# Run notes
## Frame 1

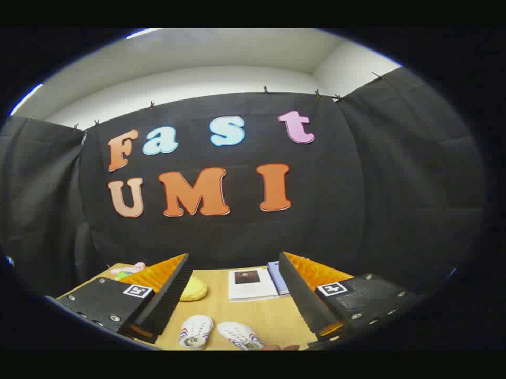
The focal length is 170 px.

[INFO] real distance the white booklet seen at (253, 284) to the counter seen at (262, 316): 20.5cm
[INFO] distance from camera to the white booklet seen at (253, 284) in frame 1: 63.8cm
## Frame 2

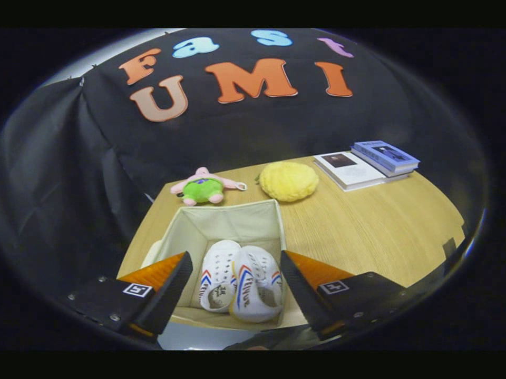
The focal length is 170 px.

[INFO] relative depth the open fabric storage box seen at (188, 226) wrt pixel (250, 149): -49.4cm
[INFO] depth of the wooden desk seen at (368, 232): 33.8cm
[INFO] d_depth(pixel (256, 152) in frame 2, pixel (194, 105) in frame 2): 16.8cm
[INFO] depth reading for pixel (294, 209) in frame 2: 46.9cm
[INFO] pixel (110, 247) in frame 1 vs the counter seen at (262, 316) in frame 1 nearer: the counter seen at (262, 316) in frame 1
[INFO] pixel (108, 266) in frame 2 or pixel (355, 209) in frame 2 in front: pixel (355, 209) in frame 2
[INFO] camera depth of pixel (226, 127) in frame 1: 87.1cm
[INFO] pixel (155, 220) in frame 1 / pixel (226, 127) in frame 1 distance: 70.4cm
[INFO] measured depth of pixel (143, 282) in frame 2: 7.9cm
